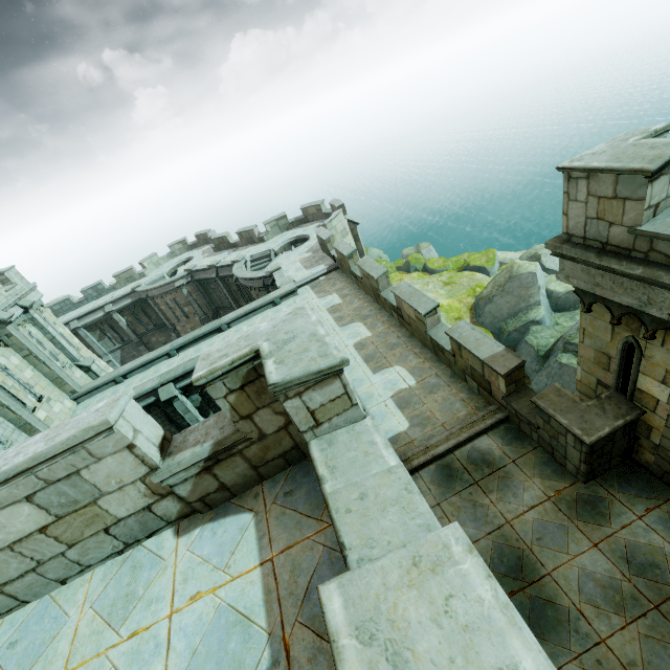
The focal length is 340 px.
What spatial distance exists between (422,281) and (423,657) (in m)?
34.5

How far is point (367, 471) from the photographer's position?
8.84 feet

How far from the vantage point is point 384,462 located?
2742 millimetres

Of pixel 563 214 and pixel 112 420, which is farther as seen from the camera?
pixel 563 214

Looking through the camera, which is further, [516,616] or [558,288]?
[558,288]

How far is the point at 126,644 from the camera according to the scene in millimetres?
3057

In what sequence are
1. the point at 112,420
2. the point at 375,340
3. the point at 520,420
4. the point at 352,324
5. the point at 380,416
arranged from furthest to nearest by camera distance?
the point at 352,324
the point at 375,340
the point at 380,416
the point at 520,420
the point at 112,420

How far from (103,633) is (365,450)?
3125 millimetres

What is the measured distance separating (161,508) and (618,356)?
763 centimetres

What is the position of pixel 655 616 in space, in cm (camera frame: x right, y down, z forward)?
(499, 437, 521)

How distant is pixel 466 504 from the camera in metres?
7.42

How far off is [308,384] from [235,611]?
2.14 m

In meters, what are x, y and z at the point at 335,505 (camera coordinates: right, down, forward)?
(0.00, 1.27, 2.51)

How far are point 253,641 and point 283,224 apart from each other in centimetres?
3064

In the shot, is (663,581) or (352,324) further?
(352,324)

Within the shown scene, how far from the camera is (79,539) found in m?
3.56

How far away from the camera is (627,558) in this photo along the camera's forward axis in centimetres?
583

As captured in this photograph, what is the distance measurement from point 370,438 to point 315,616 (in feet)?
4.80

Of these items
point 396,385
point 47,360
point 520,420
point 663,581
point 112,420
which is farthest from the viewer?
point 47,360

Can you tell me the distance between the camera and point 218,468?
3621 millimetres

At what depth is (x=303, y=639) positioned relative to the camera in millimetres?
2625

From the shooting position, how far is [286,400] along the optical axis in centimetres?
279

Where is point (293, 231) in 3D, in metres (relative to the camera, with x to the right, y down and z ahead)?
(-3.68, -9.17, 29.80)
